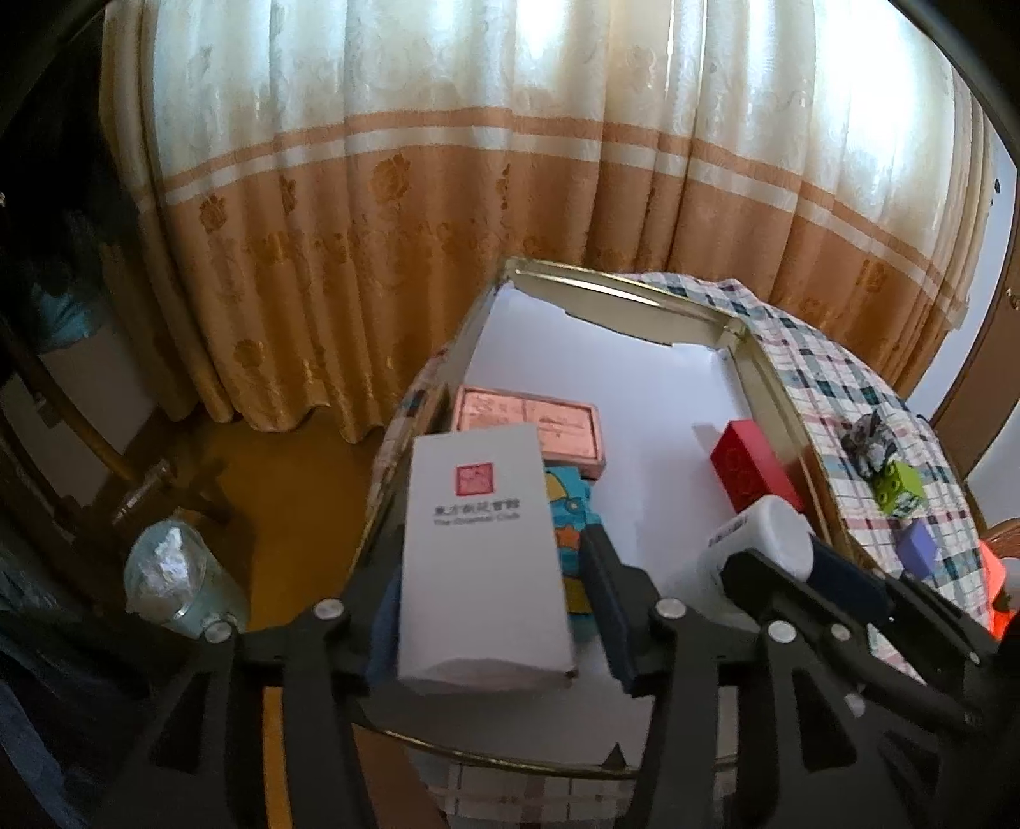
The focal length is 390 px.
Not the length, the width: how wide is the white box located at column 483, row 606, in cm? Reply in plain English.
The width across the white box located at column 483, row 606 works out to 4.0 centimetres.

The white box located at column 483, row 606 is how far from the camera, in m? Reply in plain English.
From where the picture was taken, the white box located at column 483, row 606 is about 0.088 metres away.

